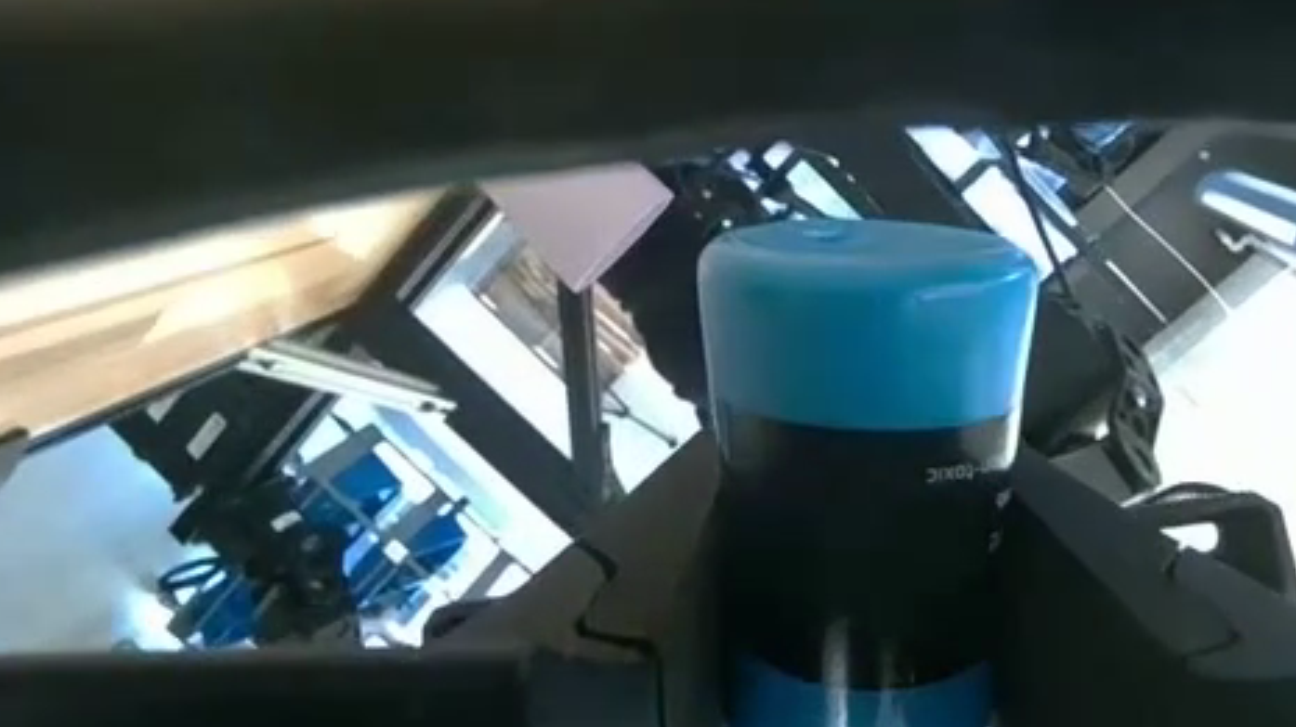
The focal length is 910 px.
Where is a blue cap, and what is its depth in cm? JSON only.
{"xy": [865, 310], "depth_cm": 7.5}
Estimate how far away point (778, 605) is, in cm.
8.2
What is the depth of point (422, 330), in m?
0.686
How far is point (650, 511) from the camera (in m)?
0.081
